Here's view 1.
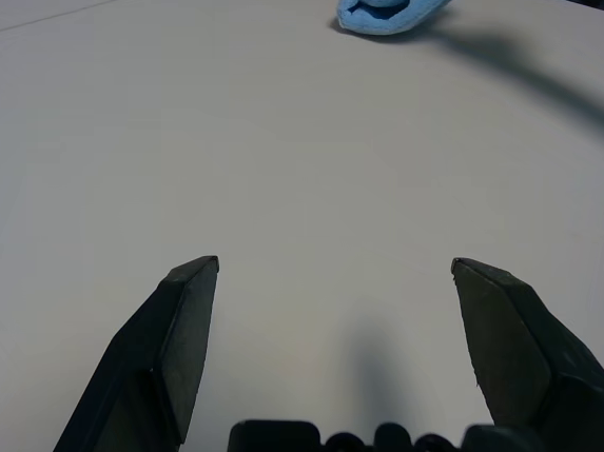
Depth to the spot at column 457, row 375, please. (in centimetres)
~16.7 centimeters
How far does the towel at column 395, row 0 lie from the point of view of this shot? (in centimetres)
~38.0 centimeters
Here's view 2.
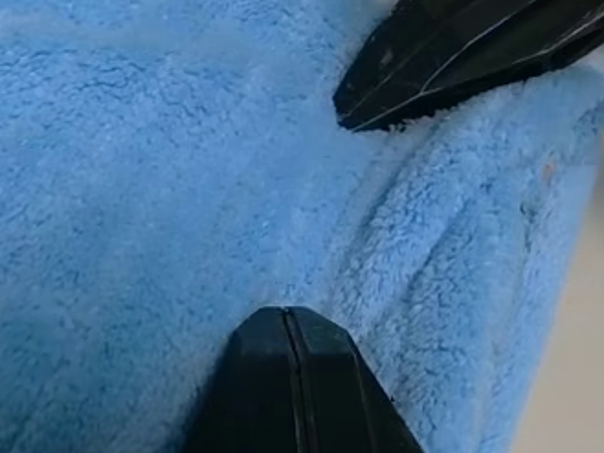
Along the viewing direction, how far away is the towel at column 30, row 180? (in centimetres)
~11.5 centimeters
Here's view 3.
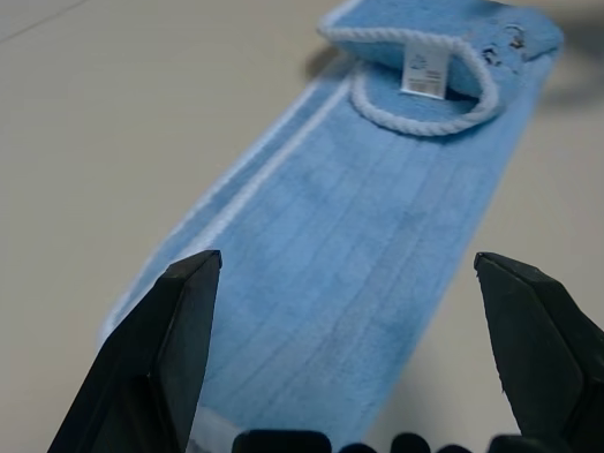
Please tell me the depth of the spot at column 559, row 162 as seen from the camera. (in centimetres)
~26.9 centimeters
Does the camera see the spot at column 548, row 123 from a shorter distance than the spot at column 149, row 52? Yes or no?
yes
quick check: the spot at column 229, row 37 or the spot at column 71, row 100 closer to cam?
the spot at column 71, row 100
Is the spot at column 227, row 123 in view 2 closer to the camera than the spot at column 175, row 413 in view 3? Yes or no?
no
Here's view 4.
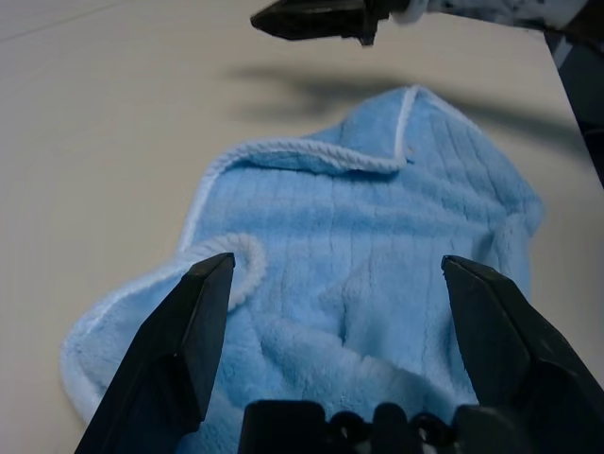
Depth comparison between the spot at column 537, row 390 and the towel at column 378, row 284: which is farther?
the towel at column 378, row 284
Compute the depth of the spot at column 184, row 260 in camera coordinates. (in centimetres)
~19.8 centimeters
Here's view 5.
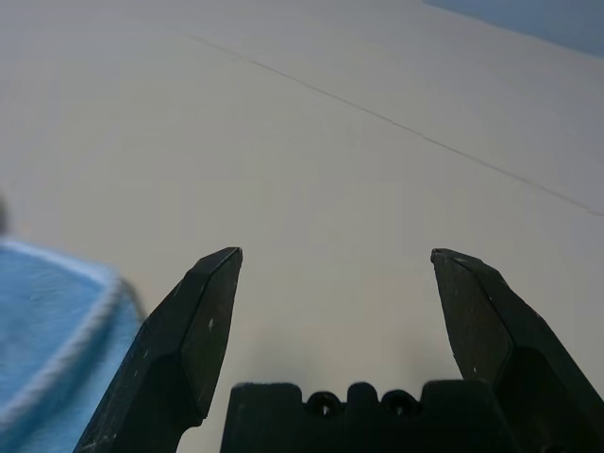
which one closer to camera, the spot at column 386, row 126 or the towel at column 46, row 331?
the towel at column 46, row 331
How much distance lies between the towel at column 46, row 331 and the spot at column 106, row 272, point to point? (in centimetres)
~3.9 centimeters
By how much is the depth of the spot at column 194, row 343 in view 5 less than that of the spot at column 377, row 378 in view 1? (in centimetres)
7.7 centimeters
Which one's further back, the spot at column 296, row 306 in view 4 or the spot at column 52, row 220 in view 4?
the spot at column 52, row 220 in view 4
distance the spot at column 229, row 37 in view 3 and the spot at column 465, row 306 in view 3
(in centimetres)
~26.9 centimeters
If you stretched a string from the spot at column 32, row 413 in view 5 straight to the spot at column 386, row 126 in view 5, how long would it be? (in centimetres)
~37.3 centimeters
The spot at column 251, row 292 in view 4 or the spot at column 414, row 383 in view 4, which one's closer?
the spot at column 414, row 383 in view 4
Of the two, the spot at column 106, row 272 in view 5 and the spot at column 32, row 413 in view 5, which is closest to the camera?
the spot at column 32, row 413 in view 5
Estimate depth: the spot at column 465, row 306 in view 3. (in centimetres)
~20.9 centimeters
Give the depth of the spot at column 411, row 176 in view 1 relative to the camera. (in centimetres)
~25.3 centimeters
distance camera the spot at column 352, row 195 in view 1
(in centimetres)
~23.7 centimeters
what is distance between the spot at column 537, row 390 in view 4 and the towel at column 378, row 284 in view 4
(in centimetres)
~13.2 centimeters
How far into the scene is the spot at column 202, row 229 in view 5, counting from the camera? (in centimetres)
~24.4 centimeters
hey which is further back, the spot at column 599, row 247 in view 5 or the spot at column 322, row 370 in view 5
the spot at column 599, row 247 in view 5
